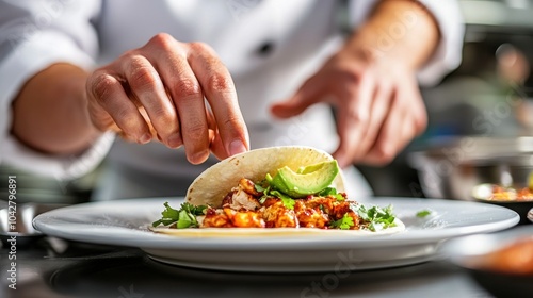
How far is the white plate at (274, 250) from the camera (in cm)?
41.0
